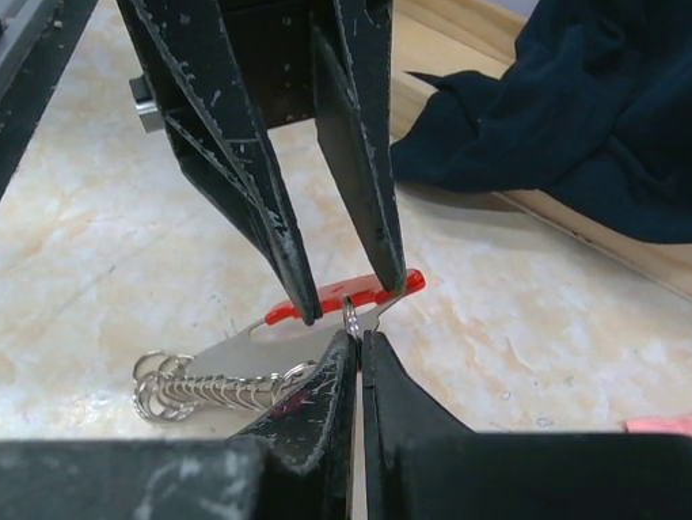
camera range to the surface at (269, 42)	6.6 inches.
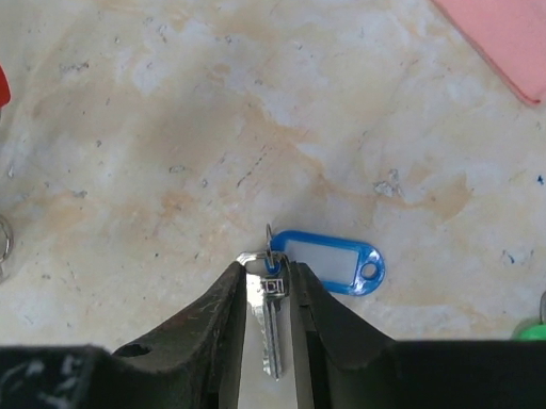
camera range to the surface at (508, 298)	6.6 inches.
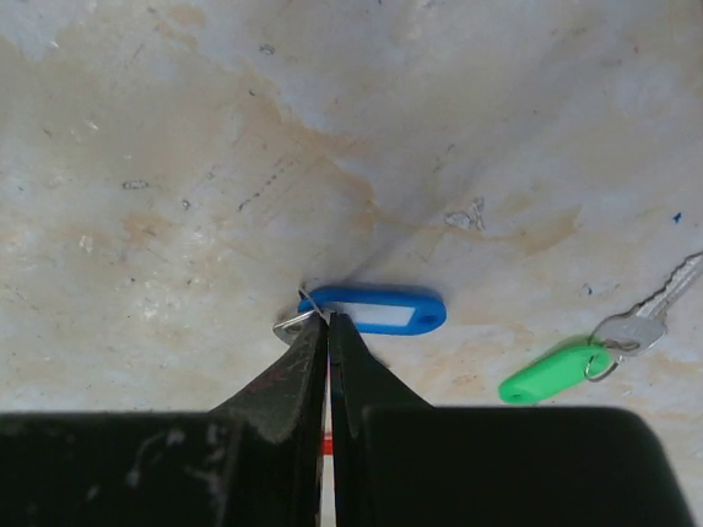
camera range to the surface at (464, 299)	6.3 inches.
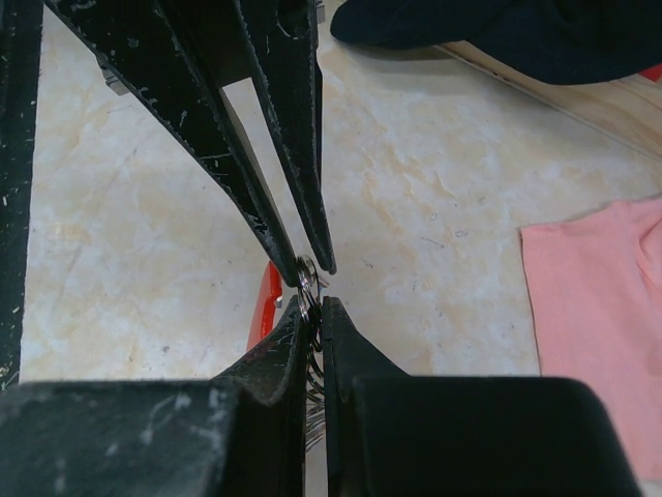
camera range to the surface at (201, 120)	3.9 inches.
